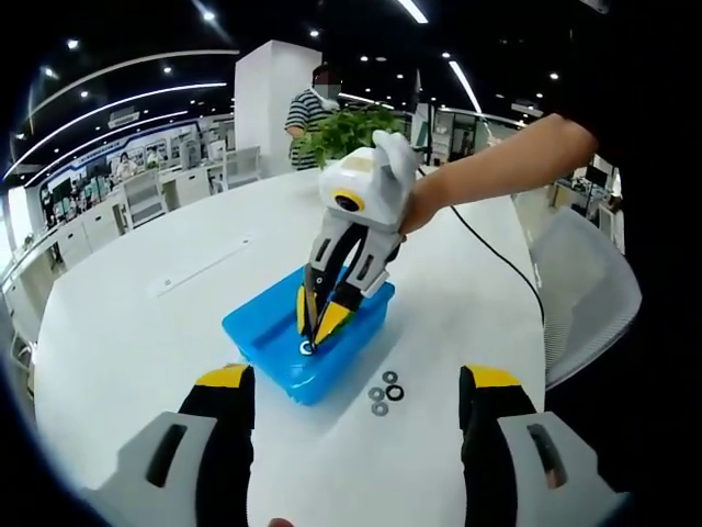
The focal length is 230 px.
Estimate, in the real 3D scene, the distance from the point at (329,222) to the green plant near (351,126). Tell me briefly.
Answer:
Close to 57.3 cm.
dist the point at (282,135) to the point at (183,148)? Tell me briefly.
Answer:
It comes to 142.9 cm.
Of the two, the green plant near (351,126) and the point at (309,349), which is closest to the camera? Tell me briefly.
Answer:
The point at (309,349), it seems.
